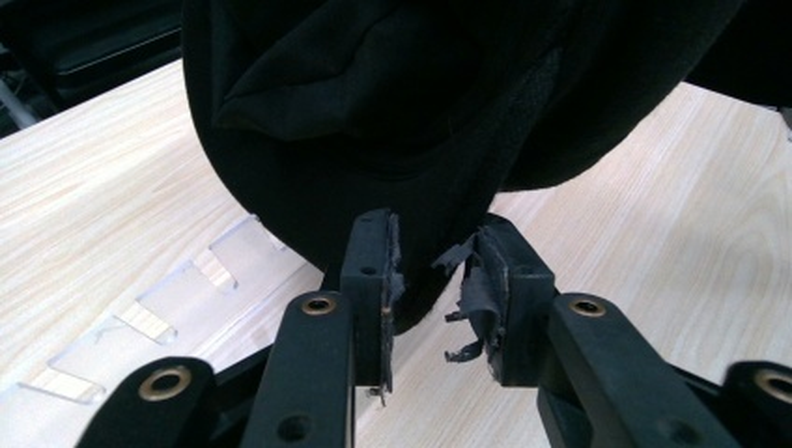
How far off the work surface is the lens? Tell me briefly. The lens's height over the work surface is 23.1 centimetres.
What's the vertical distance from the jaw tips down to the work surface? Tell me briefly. The tool tip's height over the work surface is 13.9 centimetres.
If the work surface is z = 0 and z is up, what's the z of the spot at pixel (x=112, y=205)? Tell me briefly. Relative to the work surface, the height of the spot at pixel (x=112, y=205) is 0.0 centimetres.
